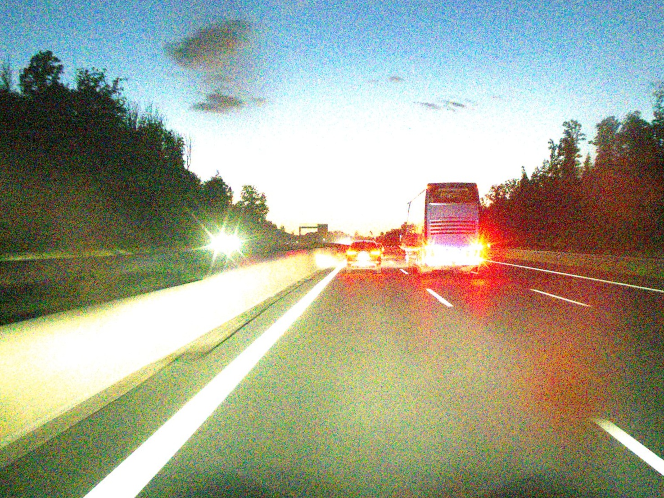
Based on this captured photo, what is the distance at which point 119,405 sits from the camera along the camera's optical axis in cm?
700

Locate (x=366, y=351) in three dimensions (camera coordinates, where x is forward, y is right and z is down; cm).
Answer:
(1035, 49, 140)

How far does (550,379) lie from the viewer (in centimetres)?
816

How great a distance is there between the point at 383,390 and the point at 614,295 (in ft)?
49.5

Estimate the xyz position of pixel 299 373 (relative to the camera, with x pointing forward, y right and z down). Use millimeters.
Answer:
(8557, -373, 1389)

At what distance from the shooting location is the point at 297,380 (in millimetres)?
8224

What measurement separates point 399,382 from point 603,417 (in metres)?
2.40

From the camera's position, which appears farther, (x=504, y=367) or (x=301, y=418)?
(x=504, y=367)

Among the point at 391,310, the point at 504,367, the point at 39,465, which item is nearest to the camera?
the point at 39,465

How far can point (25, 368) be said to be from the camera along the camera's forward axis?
6.31 m

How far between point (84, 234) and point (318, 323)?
196ft

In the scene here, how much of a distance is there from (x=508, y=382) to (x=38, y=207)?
67.8 m

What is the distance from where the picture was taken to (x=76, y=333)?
741cm

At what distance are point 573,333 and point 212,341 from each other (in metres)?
6.05

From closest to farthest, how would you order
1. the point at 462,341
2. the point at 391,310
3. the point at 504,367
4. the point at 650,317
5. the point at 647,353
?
1. the point at 504,367
2. the point at 647,353
3. the point at 462,341
4. the point at 650,317
5. the point at 391,310

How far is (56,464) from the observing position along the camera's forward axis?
5166 millimetres

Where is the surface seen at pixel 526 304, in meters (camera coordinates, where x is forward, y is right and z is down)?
(17.98, 4.89, 1.32)

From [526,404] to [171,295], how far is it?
238 inches

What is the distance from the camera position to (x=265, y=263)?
21604 mm

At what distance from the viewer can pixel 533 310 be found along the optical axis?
16.6 metres

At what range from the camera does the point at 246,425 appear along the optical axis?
621cm

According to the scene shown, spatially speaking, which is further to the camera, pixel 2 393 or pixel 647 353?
pixel 647 353

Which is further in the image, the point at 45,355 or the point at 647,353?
the point at 647,353
